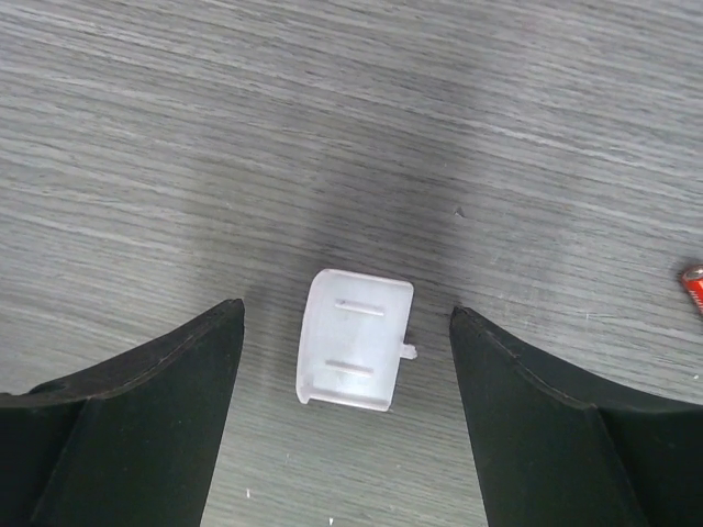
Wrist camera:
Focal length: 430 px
[request] Estimate the distance between the camera and the surface at (586, 108). Round it.
[reply] 5 in
[request] How much is the distance from the surface at (586, 108) to the surface at (138, 414)? Round it.
[reply] 6 in
[request] The surface at (90, 352) is further than the surface at (478, 376) by how much? Round it.
[reply] 2 in
[request] Who's farther from the camera here, the surface at (185, 352) or the surface at (97, 48)?
[reply] The surface at (97, 48)
[request] Any idea how far the surface at (97, 48) is from the surface at (478, 376)? Round it.
[reply] 6 in
